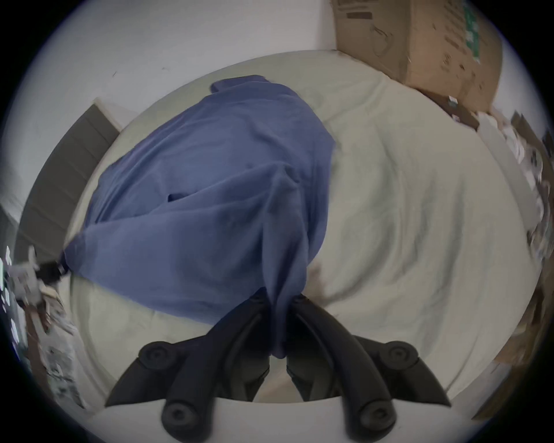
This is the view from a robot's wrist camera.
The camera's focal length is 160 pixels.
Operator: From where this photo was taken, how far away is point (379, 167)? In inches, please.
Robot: about 5.9 in
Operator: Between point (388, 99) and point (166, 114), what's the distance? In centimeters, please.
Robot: about 65.8 cm
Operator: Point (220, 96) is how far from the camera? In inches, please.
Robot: about 10.1 in
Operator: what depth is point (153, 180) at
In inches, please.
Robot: about 8.0 in
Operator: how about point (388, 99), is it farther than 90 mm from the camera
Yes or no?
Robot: yes
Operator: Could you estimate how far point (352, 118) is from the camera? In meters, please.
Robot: about 0.192 m
